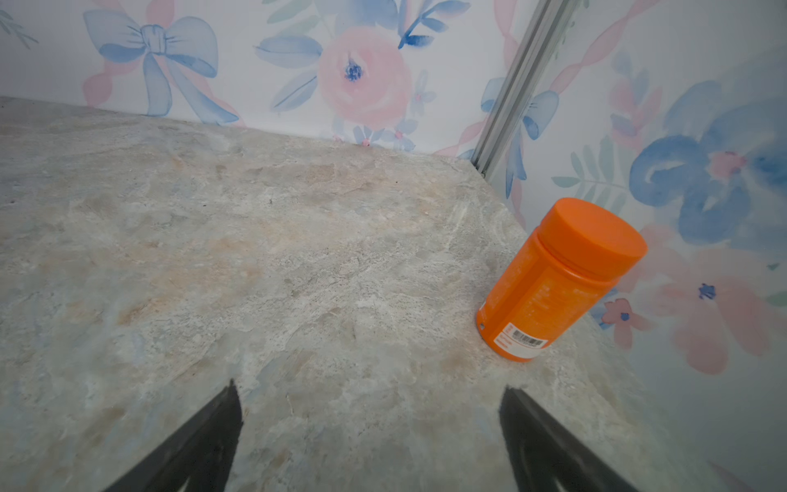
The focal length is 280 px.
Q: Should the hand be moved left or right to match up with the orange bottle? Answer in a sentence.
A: Relative to the gripper, the orange bottle is on the right.
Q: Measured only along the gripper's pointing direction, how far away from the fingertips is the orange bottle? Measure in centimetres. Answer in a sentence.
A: The fingertips would draw even with the orange bottle after a forward move of 7.4 cm.
